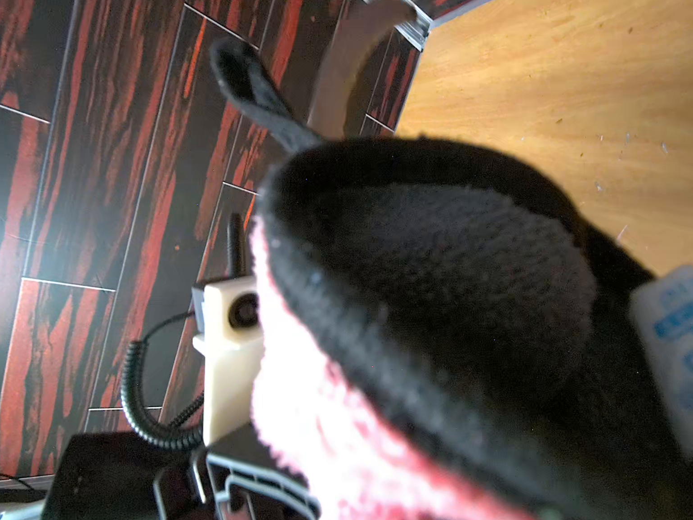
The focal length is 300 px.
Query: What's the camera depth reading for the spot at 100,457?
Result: ~18.6 cm.
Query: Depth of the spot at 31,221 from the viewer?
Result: ~51.5 cm.
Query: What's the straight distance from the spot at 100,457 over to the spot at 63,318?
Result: ~50.9 cm.
